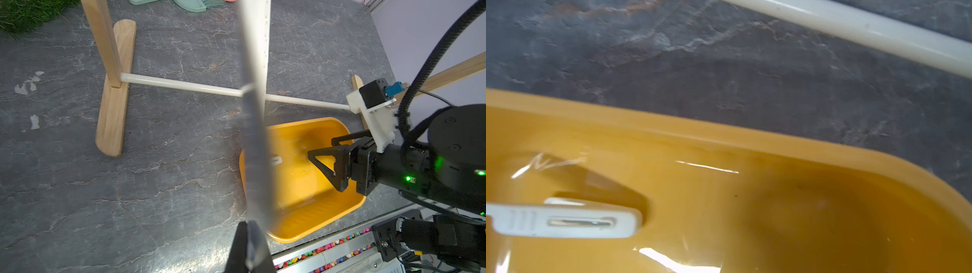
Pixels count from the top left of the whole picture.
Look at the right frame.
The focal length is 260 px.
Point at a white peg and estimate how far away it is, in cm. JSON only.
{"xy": [536, 220], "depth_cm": 13.3}
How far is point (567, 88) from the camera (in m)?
0.15
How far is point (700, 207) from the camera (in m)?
0.14
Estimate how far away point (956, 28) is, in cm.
13.1
